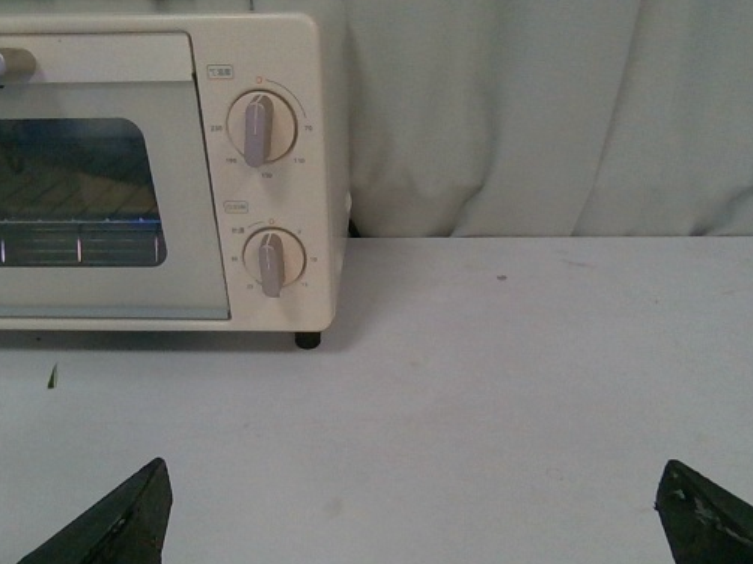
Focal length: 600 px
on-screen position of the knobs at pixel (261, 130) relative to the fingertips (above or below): above
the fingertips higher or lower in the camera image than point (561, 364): lower
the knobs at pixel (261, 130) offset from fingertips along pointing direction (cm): 24
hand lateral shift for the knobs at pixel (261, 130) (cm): left 6
